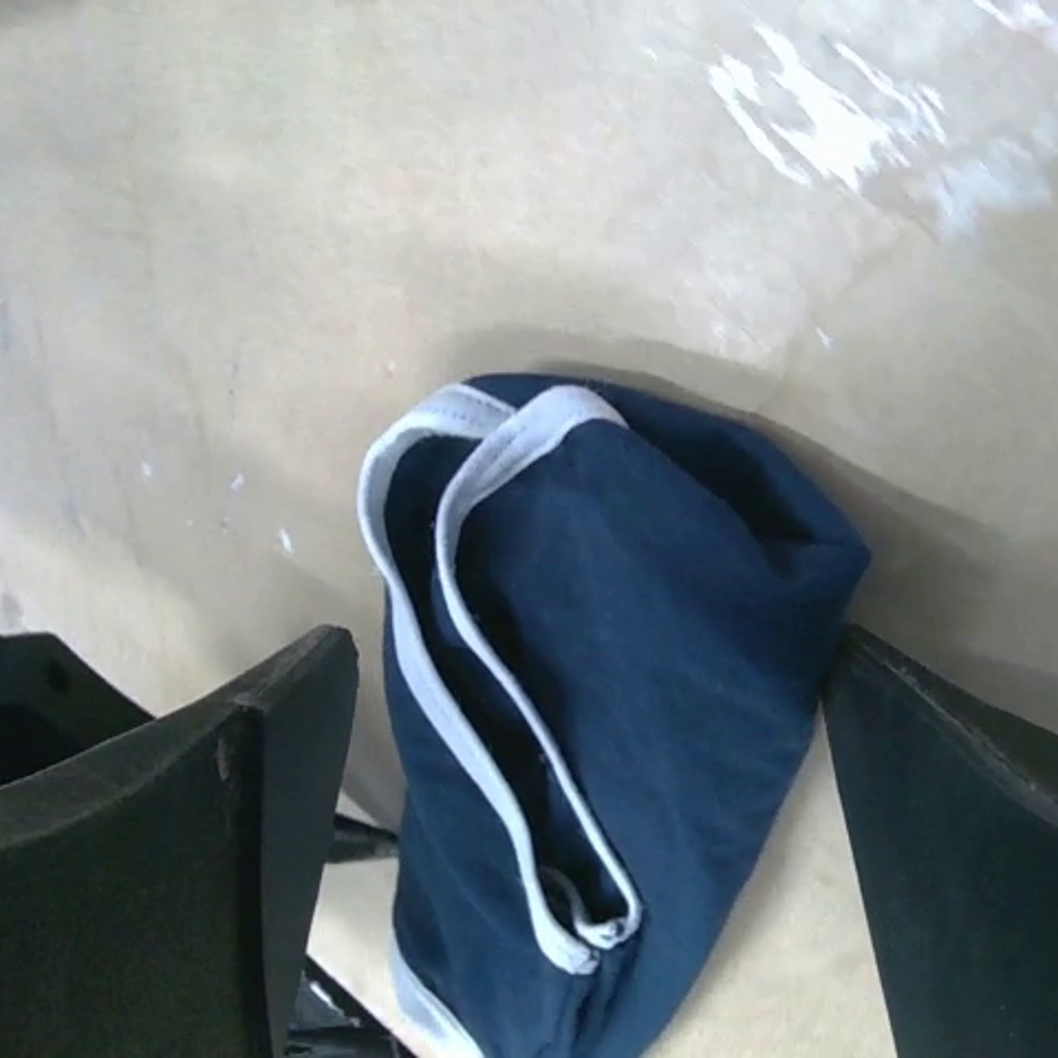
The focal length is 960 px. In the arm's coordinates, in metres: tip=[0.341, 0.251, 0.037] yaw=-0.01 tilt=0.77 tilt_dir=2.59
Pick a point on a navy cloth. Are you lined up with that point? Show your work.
Navy cloth: pixel (662, 560)
Going straight down, the gripper lands at: (624, 618)
Offset right in the image ≈ 0.006 m
Offset up in the image ≈ 0.013 m
Image right, in the arm's axes = (cos(yaw), sin(yaw)) = (cos(-0.01), sin(-0.01)) = (1.000, -0.010)
Image up, in the arm's axes = (-sin(yaw), cos(yaw)) = (0.010, 1.000)
Move = offset right · image right + offset up · image up = 0.006 · (1.000, -0.010) + 0.013 · (0.010, 1.000) = (0.006, 0.013) m
Target = tip + move = (0.341, 0.251) + (0.006, 0.013) = (0.347, 0.264) m
Distance to move = √(0.006² + 0.013²) = 0.014 m
Lined up (within 0.02 m)? 0.014 < 0.02, so yes
